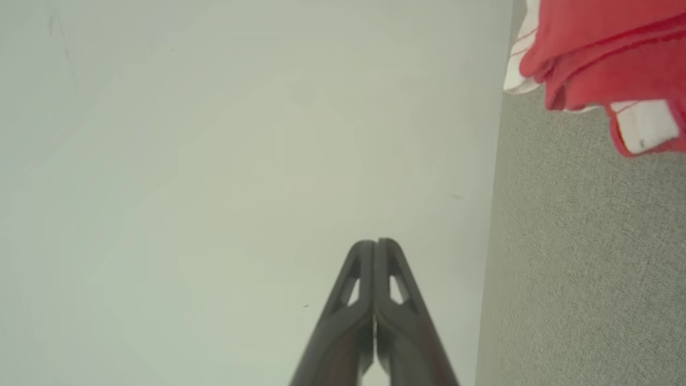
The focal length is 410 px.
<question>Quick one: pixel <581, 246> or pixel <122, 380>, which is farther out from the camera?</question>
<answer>Pixel <122, 380>.</answer>
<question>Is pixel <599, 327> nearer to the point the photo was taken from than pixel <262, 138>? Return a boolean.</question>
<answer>True</answer>
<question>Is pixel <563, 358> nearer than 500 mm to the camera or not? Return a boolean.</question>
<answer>True</answer>
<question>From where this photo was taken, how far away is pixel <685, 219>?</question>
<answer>161 mm.</answer>
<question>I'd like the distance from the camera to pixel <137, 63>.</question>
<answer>592 mm.</answer>
